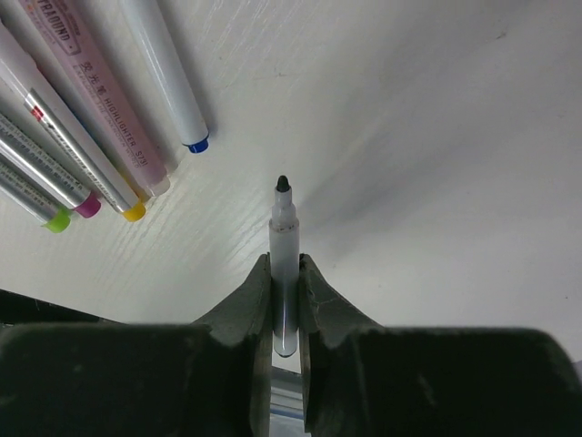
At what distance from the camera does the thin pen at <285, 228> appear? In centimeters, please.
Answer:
It's about 10.0 centimeters away.
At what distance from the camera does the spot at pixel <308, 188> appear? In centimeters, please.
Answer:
It's about 14.0 centimeters away.
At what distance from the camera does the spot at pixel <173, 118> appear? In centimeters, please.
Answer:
It's about 11.0 centimeters away.
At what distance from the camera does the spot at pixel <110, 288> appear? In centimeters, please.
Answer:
It's about 20.2 centimeters away.
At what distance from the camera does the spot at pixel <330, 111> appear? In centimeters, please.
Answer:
It's about 11.5 centimeters away.
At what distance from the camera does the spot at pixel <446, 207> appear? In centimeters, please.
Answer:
It's about 14.8 centimeters away.
